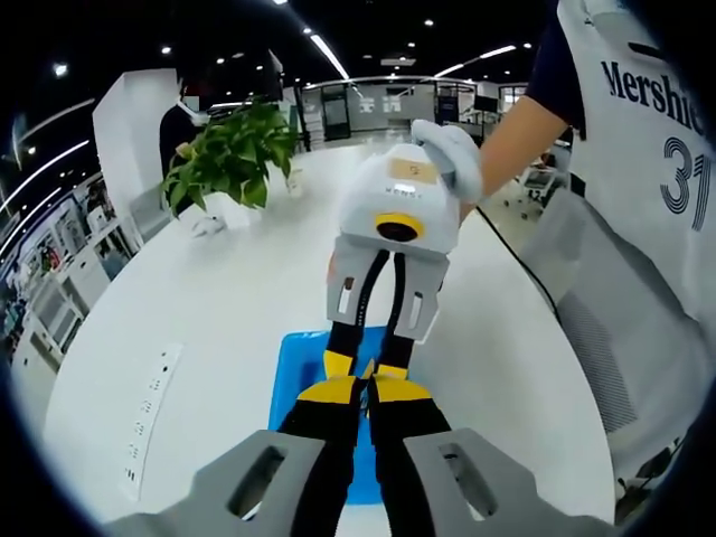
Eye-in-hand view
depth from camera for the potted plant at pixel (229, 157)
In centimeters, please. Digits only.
42.0
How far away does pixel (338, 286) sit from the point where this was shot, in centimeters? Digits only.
17.1
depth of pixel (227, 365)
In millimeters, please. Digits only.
260
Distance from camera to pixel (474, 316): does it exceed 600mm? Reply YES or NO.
NO
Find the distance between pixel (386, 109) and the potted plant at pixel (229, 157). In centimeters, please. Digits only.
615.9
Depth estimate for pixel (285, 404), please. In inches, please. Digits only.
7.4
